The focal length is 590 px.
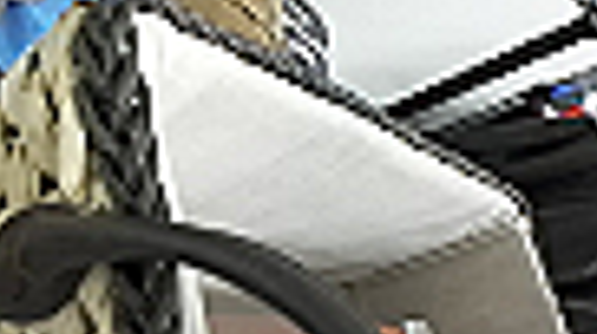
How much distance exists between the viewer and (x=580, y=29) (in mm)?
623

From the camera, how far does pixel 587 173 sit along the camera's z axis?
1370 millimetres

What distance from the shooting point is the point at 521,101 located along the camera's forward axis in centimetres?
179.7

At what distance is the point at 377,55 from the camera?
1418 millimetres

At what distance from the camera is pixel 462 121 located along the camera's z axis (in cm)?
185.5

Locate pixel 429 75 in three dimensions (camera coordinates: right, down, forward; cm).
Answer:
(33.7, -23.5, 154.6)

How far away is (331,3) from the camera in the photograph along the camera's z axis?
121.2 cm

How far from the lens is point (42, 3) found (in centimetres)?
46.1

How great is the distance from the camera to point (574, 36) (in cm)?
63.2

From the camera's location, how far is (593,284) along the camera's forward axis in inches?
51.36
